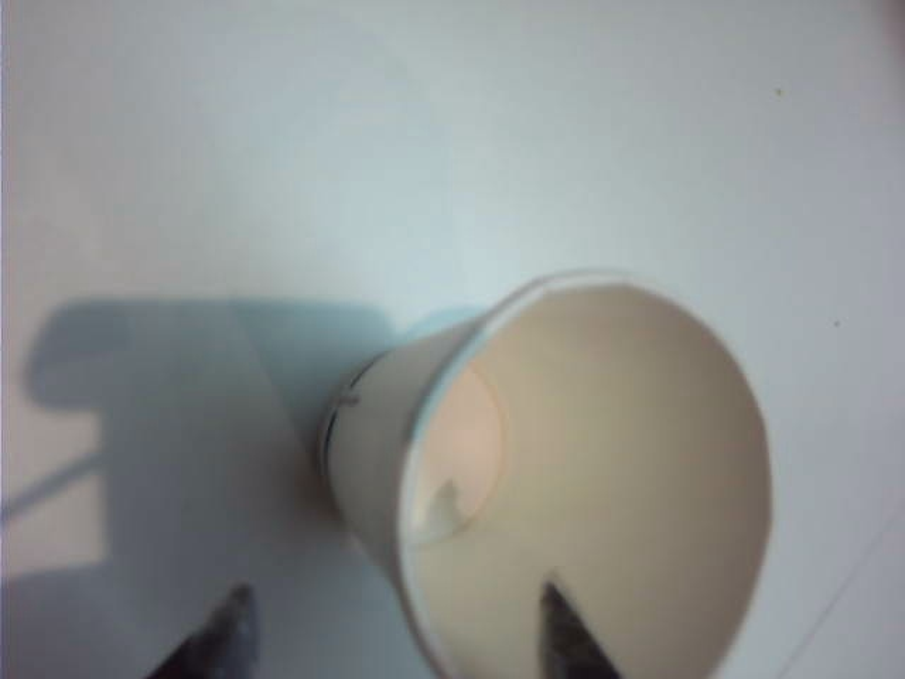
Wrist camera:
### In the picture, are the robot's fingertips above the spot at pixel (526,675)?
yes

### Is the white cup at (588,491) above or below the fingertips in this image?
above

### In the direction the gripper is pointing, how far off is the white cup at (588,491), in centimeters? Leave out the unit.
4.8

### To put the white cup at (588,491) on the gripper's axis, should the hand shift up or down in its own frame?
down

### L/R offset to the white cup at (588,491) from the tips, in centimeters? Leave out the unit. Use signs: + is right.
3.8

